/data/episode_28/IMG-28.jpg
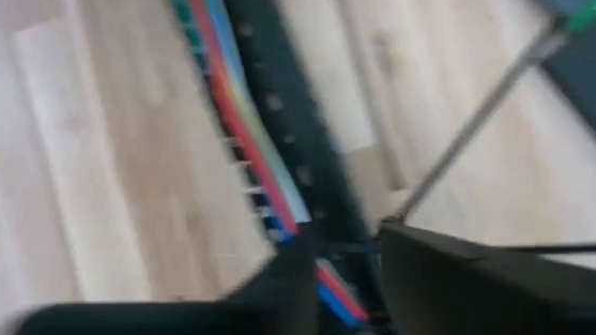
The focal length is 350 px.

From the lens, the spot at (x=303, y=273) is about 7.1 cm away.
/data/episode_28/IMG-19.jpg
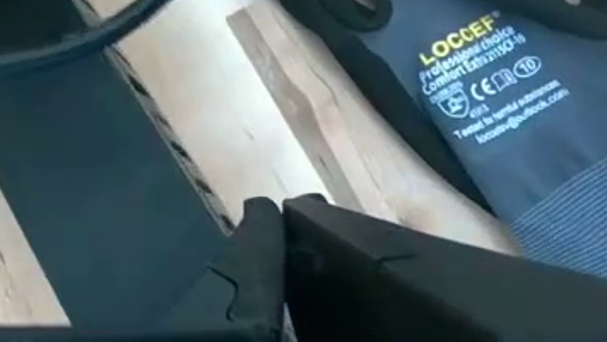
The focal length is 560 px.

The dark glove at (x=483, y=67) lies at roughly 20.3 cm from the camera.
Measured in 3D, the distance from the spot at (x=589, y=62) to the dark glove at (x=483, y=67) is 3.2 cm.
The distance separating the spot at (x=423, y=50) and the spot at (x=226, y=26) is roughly 7.6 cm.
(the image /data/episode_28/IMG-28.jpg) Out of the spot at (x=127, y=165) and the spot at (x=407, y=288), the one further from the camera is the spot at (x=127, y=165).
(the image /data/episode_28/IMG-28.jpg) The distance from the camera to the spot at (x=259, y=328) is 3.7 cm.
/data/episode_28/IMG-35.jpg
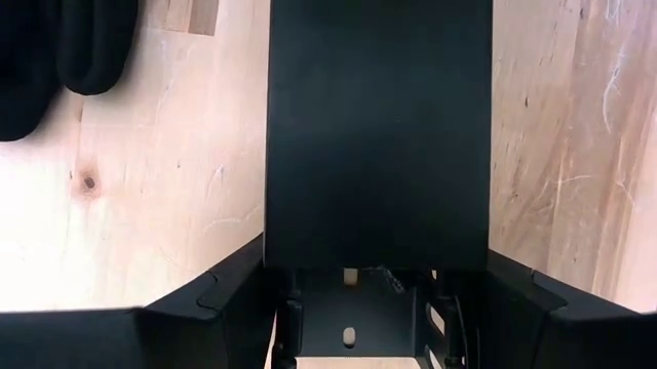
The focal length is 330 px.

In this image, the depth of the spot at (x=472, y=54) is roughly 7.4 cm.
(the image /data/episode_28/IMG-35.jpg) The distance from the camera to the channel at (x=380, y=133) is 7.5 cm.
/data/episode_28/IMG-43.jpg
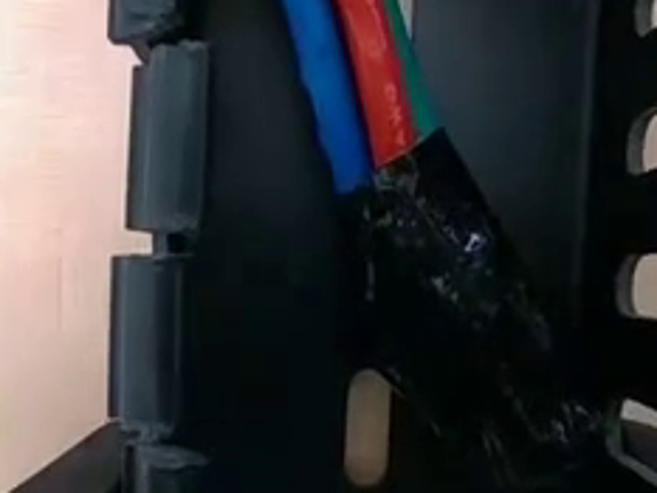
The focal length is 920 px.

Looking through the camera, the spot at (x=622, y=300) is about 9.5 cm away.
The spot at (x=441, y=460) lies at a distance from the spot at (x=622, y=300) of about 2.7 cm.
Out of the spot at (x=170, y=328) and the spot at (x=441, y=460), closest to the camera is the spot at (x=170, y=328).
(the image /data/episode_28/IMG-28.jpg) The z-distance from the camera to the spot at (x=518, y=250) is 19.7 cm.
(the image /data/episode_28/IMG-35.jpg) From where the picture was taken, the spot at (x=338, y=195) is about 7.5 cm away.
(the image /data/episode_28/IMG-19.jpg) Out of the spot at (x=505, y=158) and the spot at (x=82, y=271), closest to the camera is the spot at (x=82, y=271).
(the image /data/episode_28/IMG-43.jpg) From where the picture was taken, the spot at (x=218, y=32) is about 10.1 cm away.
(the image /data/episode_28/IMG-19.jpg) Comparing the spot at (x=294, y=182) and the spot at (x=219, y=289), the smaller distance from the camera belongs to the spot at (x=219, y=289).
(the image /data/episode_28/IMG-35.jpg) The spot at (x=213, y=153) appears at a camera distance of 12.1 cm.
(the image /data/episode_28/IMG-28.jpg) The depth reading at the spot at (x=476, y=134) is 20.1 cm.
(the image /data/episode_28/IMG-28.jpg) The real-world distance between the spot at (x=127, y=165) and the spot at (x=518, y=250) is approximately 25.5 cm.
